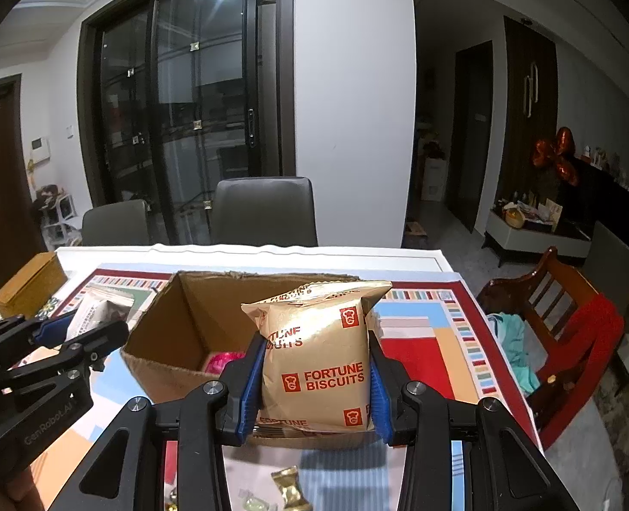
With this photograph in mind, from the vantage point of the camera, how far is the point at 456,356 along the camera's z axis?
0.354 meters

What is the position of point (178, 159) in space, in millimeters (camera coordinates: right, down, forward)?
(-839, -605, 1414)

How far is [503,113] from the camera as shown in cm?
164.6

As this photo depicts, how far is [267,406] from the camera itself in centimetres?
8.4

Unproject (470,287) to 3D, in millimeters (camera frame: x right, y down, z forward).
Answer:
(1129, 218, 1672)

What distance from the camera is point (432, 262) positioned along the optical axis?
60.6cm

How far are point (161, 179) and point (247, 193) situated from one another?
96.8cm

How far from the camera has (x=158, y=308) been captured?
255 mm

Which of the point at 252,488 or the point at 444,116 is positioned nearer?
the point at 252,488

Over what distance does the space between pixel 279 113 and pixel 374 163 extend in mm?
538

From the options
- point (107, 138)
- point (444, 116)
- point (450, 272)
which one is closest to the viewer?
point (450, 272)

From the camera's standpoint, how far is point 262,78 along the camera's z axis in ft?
3.790

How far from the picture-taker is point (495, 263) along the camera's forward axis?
6.379ft

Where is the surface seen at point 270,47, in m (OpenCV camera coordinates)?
(-0.230, -1.099, 1.060)

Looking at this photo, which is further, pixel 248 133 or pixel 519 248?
pixel 519 248

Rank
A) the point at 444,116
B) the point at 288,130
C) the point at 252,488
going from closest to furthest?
1. the point at 252,488
2. the point at 288,130
3. the point at 444,116

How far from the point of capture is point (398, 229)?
1.428 m

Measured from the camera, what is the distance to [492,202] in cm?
204.2

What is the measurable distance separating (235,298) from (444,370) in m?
0.316

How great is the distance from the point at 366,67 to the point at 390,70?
0.119m

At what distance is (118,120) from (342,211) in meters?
1.657

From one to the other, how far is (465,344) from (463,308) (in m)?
0.098

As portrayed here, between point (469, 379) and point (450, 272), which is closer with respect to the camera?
point (469, 379)
